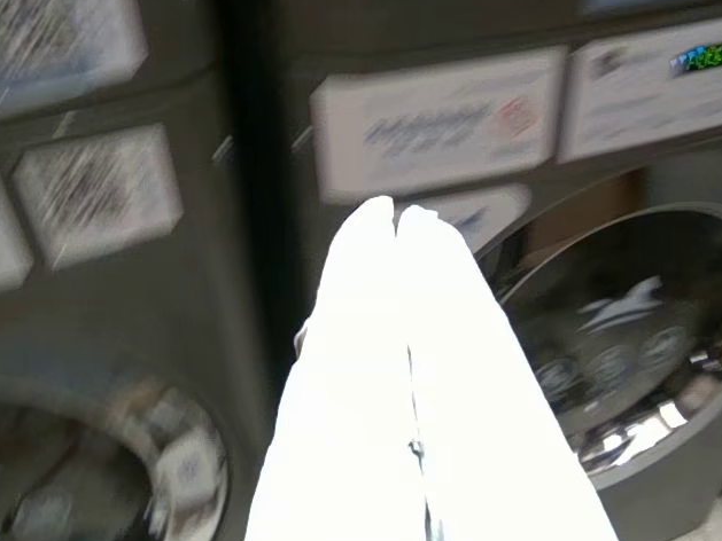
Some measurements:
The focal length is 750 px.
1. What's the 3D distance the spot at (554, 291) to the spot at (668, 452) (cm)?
Around 41.5 cm.
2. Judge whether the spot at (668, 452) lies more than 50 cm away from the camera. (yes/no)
Yes.
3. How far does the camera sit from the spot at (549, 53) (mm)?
Around 602 mm.
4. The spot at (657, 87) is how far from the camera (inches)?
Around 25.8 in.
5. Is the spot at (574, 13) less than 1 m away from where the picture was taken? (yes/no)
Yes.
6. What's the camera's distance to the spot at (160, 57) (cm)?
Around 52.2 cm.
